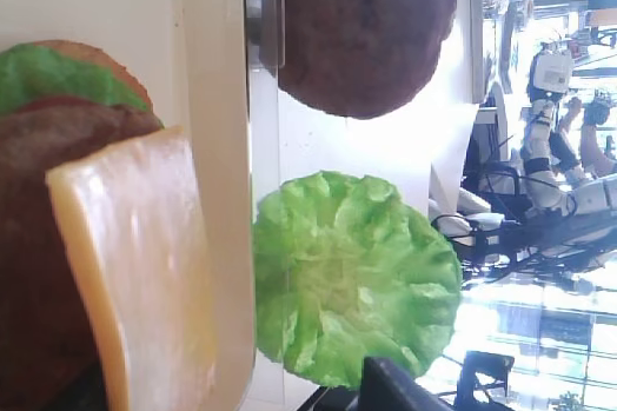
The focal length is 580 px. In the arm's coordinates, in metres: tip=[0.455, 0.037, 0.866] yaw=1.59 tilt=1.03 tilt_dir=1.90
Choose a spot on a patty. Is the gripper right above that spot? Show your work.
Patty: pixel (6, 330)
Where the gripper would land: (82, 347)
Error right in the picture ≈ -0.022 m
Error up in the picture ≈ 0.009 m
Picture right, in the arm's axes = (cos(yaw), sin(yaw)) = (cos(1.59), sin(1.59)) = (-0.019, 1.000)
Picture up, in the arm's axes = (-sin(yaw), cos(yaw)) = (-1.000, -0.019)
Move = error right * picture right + error up * picture up = -0.022 * (-0.019, 1.000) + 0.009 * (-1.000, -0.019) = (-0.009, -0.022) m
New position = tip + move = (0.455, 0.037) + (-0.009, -0.022) = (0.446, 0.015) m
Length of the move = sqrt((-0.009)^2 + (-0.022)^2) = 0.024 m
Lined up (within 0.02 m)? 0.024 >= 0.02, so no
